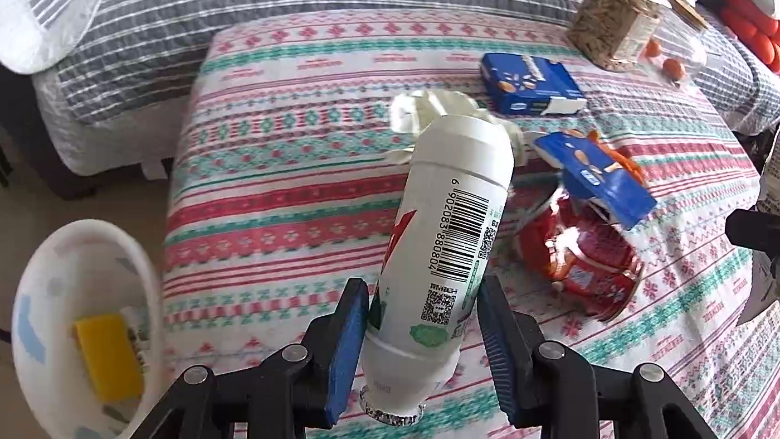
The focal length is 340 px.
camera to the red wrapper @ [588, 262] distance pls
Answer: 7.3 in
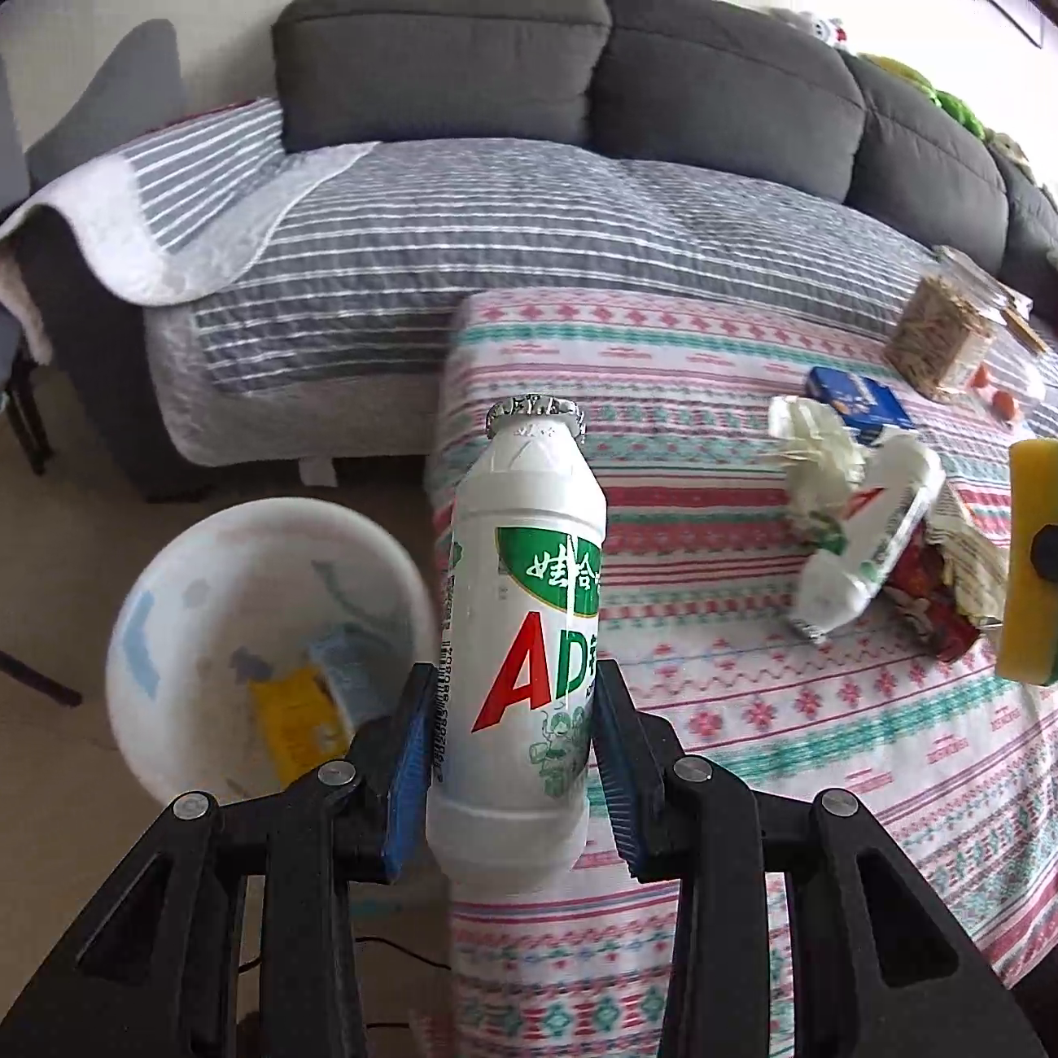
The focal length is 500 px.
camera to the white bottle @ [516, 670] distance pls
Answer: 3.9 in
